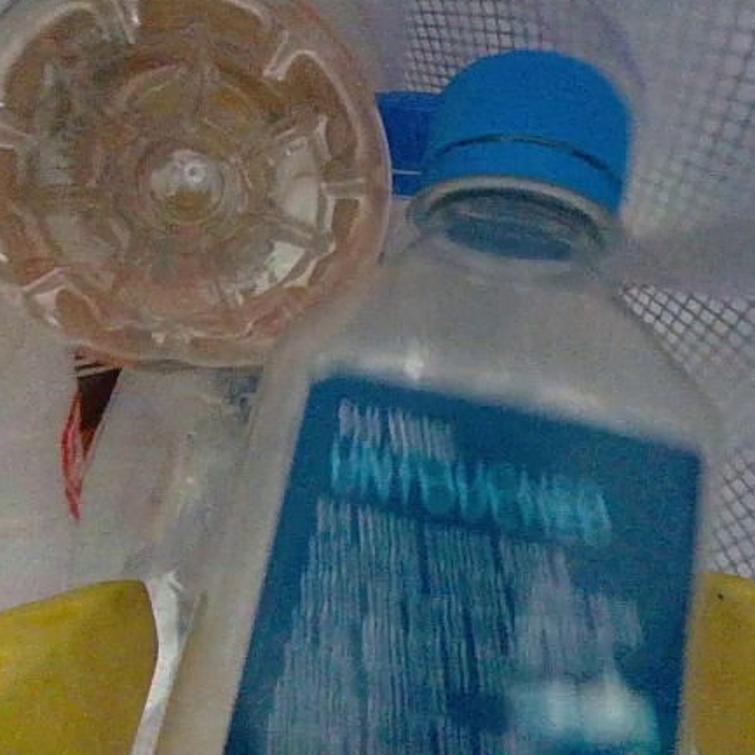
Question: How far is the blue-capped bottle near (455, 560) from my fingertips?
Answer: 2.1 cm

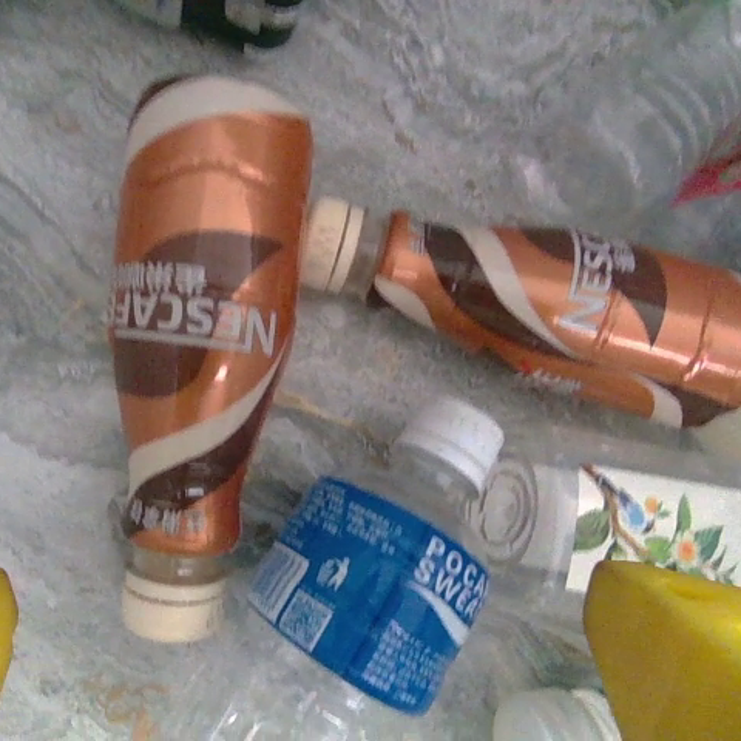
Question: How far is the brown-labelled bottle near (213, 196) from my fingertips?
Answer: 11.1 cm

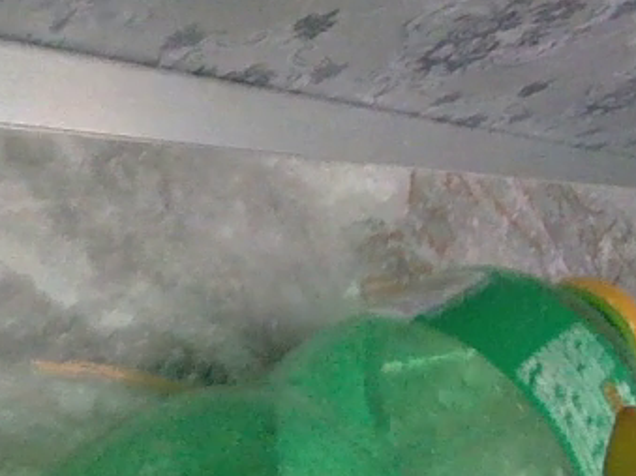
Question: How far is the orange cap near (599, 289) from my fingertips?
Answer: 12.9 cm

